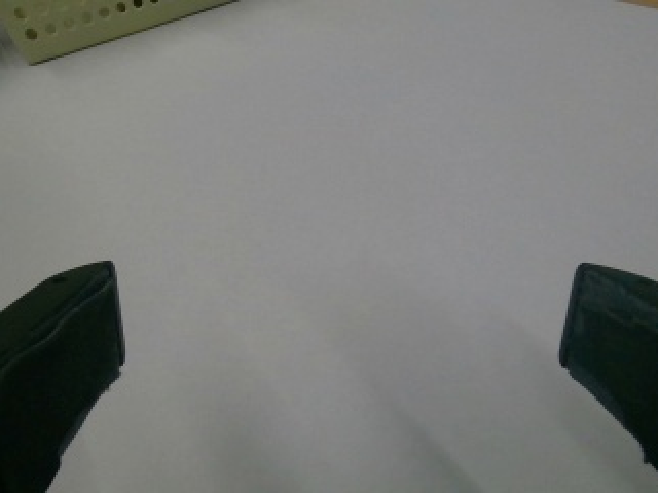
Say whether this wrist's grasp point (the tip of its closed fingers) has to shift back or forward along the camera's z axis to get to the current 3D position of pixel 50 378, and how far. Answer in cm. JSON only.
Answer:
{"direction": "back", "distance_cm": 4.9}

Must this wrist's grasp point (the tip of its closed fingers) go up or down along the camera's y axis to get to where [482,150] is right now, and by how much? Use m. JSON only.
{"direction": "up", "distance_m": 0.054}

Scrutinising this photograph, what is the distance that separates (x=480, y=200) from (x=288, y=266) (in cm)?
9.0

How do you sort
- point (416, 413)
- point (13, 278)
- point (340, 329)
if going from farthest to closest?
point (13, 278)
point (340, 329)
point (416, 413)

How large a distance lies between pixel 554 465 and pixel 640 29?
315mm

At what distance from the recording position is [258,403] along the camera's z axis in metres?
0.14

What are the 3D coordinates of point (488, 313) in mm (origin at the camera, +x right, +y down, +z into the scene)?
(55, 23, 160)

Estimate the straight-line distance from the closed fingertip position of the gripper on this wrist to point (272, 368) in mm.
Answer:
54

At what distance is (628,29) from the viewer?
0.31 meters

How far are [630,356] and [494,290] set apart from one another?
9.1 centimetres

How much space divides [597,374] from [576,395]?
62mm

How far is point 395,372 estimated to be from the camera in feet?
0.48

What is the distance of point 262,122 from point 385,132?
0.07m

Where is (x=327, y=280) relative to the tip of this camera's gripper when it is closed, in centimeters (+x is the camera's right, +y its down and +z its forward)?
(-0.2, 0.7, 6.2)

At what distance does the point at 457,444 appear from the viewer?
12.9 cm

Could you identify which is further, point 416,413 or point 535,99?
point 535,99

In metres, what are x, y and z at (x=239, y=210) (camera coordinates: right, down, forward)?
(-0.042, -0.017, 0.206)

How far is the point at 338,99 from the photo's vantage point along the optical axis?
27.3 cm

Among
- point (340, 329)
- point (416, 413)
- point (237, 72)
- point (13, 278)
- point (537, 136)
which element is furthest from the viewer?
point (237, 72)

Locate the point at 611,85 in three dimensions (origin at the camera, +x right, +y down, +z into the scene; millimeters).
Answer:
(161, -92, 263)

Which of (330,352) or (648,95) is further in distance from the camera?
(648,95)

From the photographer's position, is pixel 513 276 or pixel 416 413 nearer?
pixel 416 413

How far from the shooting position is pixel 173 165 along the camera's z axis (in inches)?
9.29

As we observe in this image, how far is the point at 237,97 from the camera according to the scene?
0.28 m

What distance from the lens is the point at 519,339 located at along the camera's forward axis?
0.15m

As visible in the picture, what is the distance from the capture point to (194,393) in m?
0.14

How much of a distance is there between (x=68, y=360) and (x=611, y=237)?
0.19 meters
